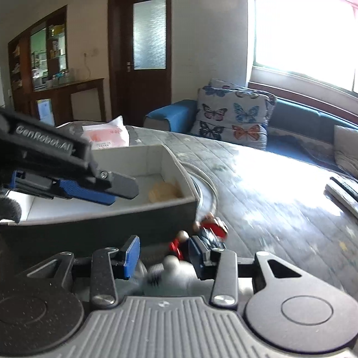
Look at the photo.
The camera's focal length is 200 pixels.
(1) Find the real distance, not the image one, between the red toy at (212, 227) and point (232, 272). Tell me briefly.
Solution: The red toy at (212, 227) and point (232, 272) sit about 0.178 meters from each other.
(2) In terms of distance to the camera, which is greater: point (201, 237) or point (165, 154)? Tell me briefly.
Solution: Comparing point (165, 154) and point (201, 237), the more distant object is point (165, 154).
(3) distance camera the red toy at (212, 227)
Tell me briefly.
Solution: The distance from the camera to the red toy at (212, 227) is 0.248 meters.
